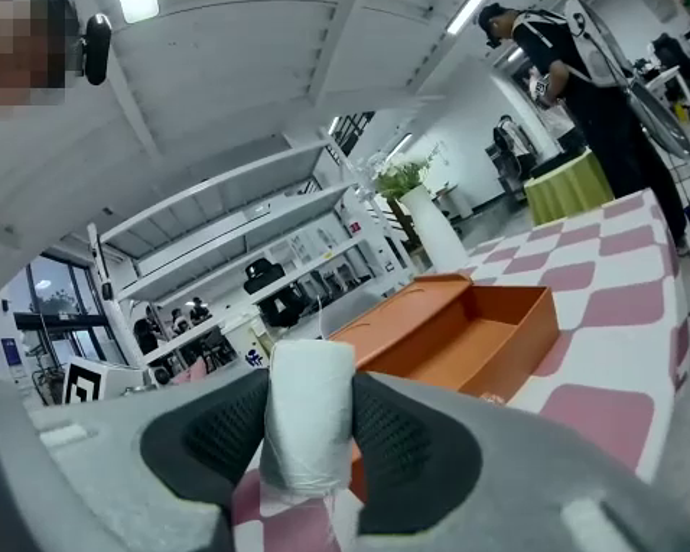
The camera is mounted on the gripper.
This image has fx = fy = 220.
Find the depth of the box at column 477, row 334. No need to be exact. The distance between the lens and the box at column 477, row 334 is 27 centimeters.
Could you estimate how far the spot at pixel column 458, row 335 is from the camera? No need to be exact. The estimated depth of the spot at pixel column 458, row 335 from the camera is 29 centimeters.
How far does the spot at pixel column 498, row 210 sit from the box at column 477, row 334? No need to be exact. As the crow flies, the box at column 477, row 334 to the spot at pixel column 498, row 210 is 428 centimeters.
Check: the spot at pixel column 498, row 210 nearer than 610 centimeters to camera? yes
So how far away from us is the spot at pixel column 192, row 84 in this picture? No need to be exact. The camera sees the spot at pixel column 192, row 84 at a depth of 122 centimeters.
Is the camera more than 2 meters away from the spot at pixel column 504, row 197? yes
